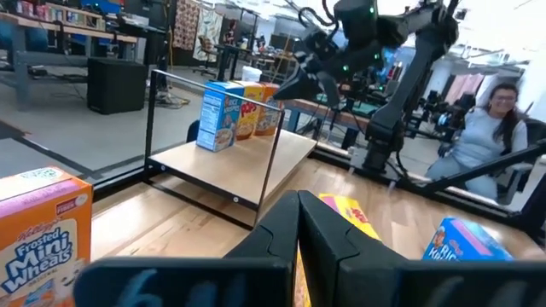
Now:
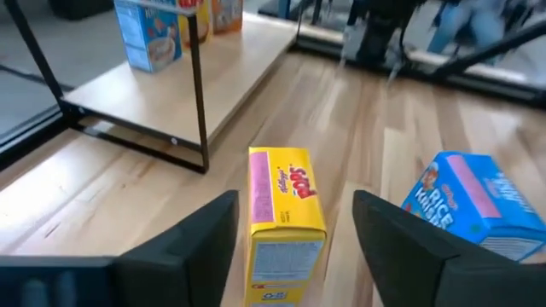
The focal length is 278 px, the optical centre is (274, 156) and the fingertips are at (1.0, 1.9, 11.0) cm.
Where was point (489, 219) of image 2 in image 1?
[485, 256]
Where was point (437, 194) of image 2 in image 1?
[446, 248]
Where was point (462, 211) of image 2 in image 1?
[466, 253]
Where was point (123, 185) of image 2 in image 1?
[187, 229]
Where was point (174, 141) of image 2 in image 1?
[236, 199]
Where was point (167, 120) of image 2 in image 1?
[229, 184]
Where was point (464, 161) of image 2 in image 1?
[463, 224]
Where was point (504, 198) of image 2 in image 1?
[494, 247]
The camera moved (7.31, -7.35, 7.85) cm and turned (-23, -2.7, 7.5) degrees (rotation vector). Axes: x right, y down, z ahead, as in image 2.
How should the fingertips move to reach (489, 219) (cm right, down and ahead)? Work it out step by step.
Match in image 1: (485, 256)
Lens distortion: small
Corrected for the turn = (485, 256) rotated by (23, 2.7, -7.5) degrees = (501, 113)
Parallax in y = 113 − 219 = -106 px
Pixels from centre = 113 − 156 = -43 px
Depth = (focal length × move down − pixels from centre × move ahead) / parallax = (278 × (-7.35) − (-43) × 7.85) / (-106) = (-2043.3 − (-337.55)) / (-106) = -1705.75 / (-106) = 16.1 cm
Right of the camera = (x − centre x) × depth / focal length = (489 − 274) × 16.1 / 278 = 12.5 cm
Down from the camera = (y − centre y) × depth / focal length = (219 − 156) × 16.1 / 278 = 3.6 cm
Offset = (right, down, depth) − fingertips = (12.5, 3.6, 16.1) − (1.0, 1.9, 11.0) = (11.5, 1.7, 5.1) cm
If I closed now, would that point be between the fingertips? no
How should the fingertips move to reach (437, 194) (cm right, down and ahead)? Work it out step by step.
Match in image 1: (446, 248)
Lens distortion: small
Corrected for the turn = (446, 248) rotated by (23, 2.7, -7.5) degrees = (462, 111)
Parallax in y = 111 − 194 = -83 px
Pixels from centre = 111 − 156 = -45 px
Depth = (focal length × move down − pixels from centre × move ahead) / parallax = (278 × (-7.35) − (-45) × 7.85) / (-83) = (-2043.3 − (-353.25)) / (-83) = -1690.05 / (-83) = 20.4 cm
Right of the camera = (x − centre x) × depth / focal length = (437 − 274) × 20.4 / 278 = 12.0 cm
Down from the camera = (y − centre y) × depth / focal length = (194 − 156) × 20.4 / 278 = 2.8 cm
Offset = (right, down, depth) − fingertips = (12.0, 2.8, 20.4) − (1.0, 1.9, 11.0) = (11.0, 0.9, 9.4) cm
If I closed now, would that point be between the fingertips? no
